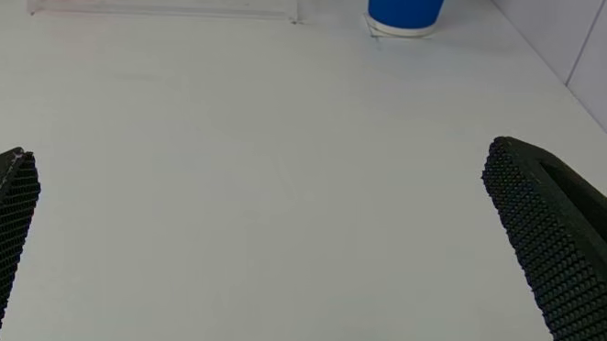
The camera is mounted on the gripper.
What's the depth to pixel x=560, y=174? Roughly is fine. ~11 cm
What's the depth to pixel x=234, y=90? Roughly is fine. ~43 cm
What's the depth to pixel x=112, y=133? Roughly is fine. ~37 cm
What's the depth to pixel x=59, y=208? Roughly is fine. ~31 cm
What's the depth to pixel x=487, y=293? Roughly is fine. ~30 cm
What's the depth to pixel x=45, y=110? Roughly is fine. ~38 cm
